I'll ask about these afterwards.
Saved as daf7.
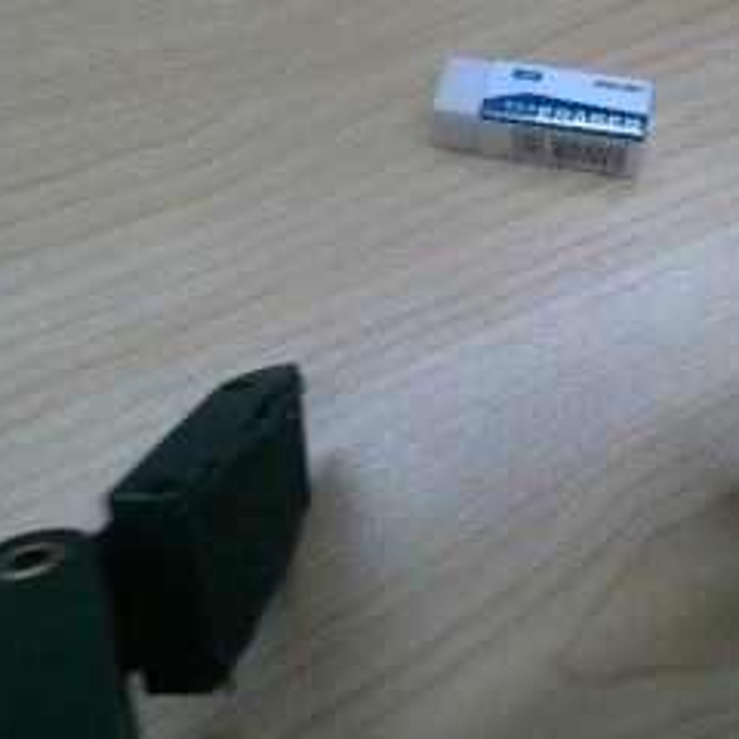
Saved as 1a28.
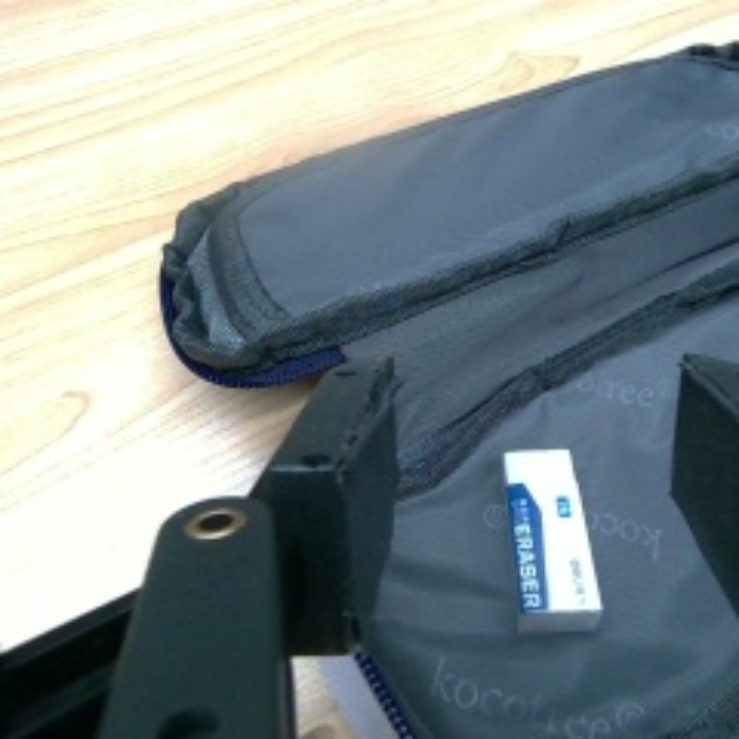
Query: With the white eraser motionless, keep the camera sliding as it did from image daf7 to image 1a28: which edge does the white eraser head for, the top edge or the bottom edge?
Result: the bottom edge
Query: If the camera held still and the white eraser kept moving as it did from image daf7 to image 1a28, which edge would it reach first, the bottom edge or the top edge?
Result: the bottom edge
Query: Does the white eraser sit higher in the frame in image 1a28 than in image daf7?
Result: no
